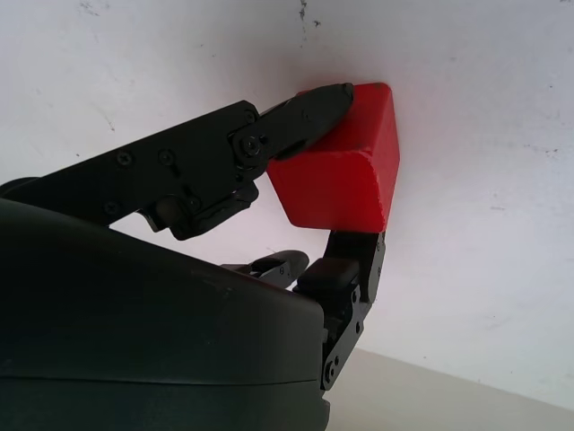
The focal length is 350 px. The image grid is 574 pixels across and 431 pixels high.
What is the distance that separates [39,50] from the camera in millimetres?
197

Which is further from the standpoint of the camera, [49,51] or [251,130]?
[49,51]

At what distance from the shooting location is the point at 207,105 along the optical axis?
7.60 inches

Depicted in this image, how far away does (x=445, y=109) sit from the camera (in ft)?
0.510

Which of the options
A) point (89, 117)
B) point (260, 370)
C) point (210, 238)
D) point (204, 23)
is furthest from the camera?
point (210, 238)

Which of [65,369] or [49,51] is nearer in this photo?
[65,369]

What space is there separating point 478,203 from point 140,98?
204 mm

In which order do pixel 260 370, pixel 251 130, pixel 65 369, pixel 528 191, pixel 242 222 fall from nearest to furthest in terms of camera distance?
pixel 65 369, pixel 260 370, pixel 251 130, pixel 528 191, pixel 242 222

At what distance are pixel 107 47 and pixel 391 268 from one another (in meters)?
0.245

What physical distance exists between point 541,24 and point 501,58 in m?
0.015

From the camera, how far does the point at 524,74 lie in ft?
0.437

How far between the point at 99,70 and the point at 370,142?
0.166 m

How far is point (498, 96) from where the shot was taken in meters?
0.143

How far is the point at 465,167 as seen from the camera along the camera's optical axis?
0.180m

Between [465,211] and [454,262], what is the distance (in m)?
0.064

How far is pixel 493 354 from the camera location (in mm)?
391

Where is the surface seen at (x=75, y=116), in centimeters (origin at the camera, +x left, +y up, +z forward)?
(14.9, 6.8, 23.8)

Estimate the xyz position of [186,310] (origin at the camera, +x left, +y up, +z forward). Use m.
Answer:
(0.019, -0.016, 0.061)

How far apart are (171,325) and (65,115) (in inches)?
9.61

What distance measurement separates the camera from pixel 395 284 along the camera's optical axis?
1.032 feet

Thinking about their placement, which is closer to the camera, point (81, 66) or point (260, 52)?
point (260, 52)

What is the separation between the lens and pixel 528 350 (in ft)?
1.169

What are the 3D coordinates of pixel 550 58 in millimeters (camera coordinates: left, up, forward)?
(-93, 57, 126)
